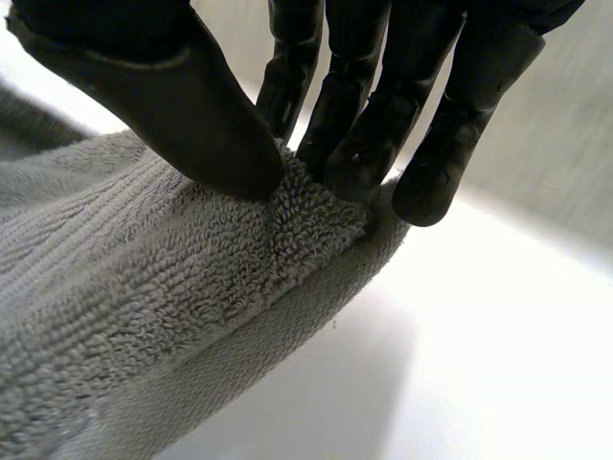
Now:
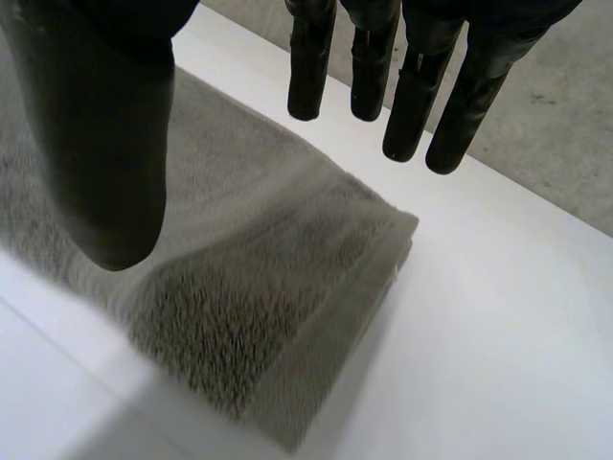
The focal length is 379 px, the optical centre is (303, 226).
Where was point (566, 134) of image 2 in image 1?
[612, 201]
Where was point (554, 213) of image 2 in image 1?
[608, 287]
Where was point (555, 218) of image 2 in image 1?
[610, 294]
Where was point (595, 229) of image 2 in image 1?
out of view
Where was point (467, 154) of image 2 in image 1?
hidden
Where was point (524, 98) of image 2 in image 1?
[560, 164]
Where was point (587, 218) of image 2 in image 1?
out of view
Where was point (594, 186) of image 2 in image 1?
out of view
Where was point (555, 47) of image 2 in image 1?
[589, 113]
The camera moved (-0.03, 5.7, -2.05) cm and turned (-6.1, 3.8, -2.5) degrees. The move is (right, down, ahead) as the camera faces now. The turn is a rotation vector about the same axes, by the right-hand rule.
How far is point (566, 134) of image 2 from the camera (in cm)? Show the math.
In image 1: (612, 201)
Lens distortion: small
Without the rotation = (612, 201) rotated by (6.1, -3.8, 2.5) degrees = (577, 175)
Shift in y = 175 − 134 = 41 px
Pixels from centre = 175 − 226 = -51 px
Depth = (focal length × move down − pixels from centre × move ahead) ÷ shift = (379 × 5.7 − (-51) × (-2.05)) ÷ 41 = (2160.3 − 104.55) ÷ 41 = 2055.75 ÷ 41 = 50.1 cm
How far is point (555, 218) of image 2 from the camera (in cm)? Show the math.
In image 1: (610, 294)
Lens distortion: small
Without the rotation = (610, 294) rotated by (6.1, -3.8, 2.5) degrees = (564, 263)
Shift in y = 263 − 218 = 45 px
Pixels from centre = 263 − 226 = 37 px
Depth = (focal length × move down − pixels from centre × move ahead) ÷ shift = (379 × 5.7 − 37 × (-2.05)) ÷ 45 = (2160.3 − (-75.85)) ÷ 45 = 2236.15 ÷ 45 = 49.7 cm
